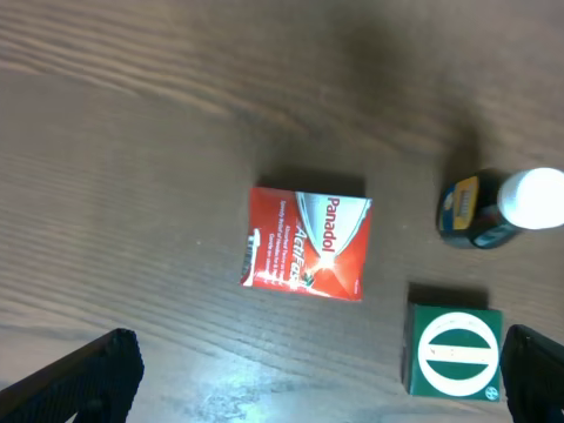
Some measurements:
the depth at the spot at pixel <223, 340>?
28.8 cm
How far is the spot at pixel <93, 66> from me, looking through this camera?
31.3 cm
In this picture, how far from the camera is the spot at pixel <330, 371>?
28.2 cm
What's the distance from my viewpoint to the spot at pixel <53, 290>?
29.7 cm
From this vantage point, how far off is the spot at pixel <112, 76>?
31.2 cm
